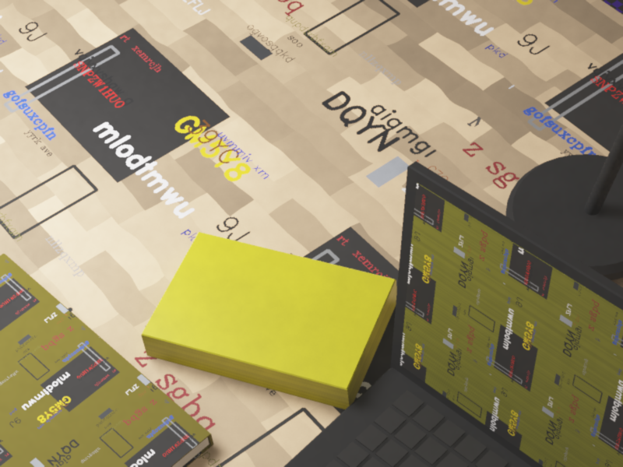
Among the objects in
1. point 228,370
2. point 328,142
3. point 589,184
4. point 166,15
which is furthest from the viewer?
point 166,15

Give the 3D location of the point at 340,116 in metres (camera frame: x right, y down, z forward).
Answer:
(0.025, -0.100, 1.255)

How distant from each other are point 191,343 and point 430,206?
0.23 meters

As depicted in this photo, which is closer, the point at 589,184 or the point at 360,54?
the point at 589,184

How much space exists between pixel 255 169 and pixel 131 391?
0.24 m

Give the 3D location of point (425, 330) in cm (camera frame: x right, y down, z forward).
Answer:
(7.8, 6.6, 101.2)

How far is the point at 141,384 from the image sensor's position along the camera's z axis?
1.07m

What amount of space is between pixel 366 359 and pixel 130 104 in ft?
1.18

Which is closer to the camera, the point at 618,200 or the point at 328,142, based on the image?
the point at 618,200

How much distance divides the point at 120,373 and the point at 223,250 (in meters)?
0.13

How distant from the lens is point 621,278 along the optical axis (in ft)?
3.66

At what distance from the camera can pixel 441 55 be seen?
1293mm

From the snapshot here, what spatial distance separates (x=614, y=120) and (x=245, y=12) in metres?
0.35

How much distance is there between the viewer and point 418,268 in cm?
98.3

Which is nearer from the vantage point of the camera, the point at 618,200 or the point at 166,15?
the point at 618,200

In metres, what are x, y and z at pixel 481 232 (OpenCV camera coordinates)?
(0.106, -0.001, 0.917)

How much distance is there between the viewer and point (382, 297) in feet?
3.57

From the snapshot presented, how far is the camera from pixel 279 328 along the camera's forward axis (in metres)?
1.08

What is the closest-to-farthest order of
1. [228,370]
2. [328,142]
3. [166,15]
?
[228,370] → [328,142] → [166,15]

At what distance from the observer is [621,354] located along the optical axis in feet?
2.88

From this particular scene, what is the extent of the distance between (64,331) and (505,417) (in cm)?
34.1

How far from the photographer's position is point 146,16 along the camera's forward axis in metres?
1.36

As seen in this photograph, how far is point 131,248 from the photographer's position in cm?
117.8
